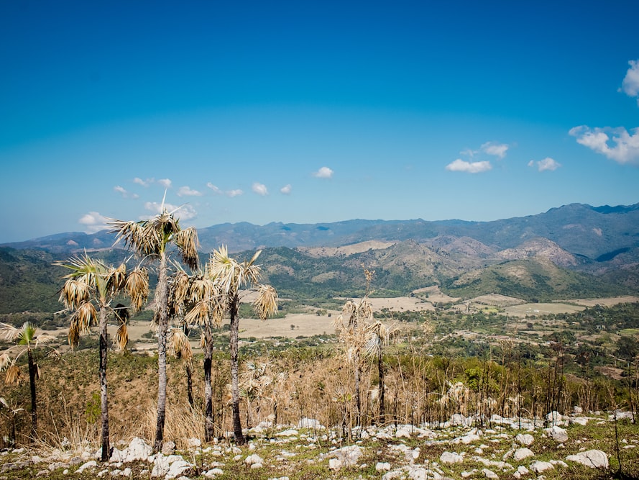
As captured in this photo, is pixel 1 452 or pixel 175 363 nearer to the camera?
pixel 1 452

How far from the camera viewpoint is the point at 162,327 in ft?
41.4

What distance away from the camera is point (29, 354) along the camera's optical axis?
16.8m

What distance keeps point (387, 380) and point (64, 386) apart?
1046 inches

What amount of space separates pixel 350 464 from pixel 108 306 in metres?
8.87

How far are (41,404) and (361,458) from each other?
28296 mm

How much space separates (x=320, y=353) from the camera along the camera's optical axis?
41927mm

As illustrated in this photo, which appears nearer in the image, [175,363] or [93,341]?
[175,363]

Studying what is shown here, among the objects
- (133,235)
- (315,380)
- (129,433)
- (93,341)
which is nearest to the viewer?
(133,235)

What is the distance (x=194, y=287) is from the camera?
13.8 metres

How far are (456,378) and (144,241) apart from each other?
64.0ft

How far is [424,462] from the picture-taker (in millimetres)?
8807

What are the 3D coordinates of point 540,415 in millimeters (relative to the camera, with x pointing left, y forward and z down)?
(-10906, 16924, 8694)

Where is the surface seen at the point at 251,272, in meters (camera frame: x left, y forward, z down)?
(2.63, 13.67, 1.28)

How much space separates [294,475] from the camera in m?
8.67

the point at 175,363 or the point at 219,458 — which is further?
the point at 175,363

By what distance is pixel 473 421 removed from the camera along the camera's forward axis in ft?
44.8

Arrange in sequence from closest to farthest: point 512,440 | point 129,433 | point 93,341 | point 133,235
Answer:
point 512,440 → point 133,235 → point 129,433 → point 93,341

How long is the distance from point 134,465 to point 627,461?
1243 centimetres

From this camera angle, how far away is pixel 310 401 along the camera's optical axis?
19151 millimetres

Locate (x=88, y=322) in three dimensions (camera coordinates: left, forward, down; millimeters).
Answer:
(7213, 11206, 2583)

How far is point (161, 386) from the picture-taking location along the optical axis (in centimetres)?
1255

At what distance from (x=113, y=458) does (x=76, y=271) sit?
5905 mm
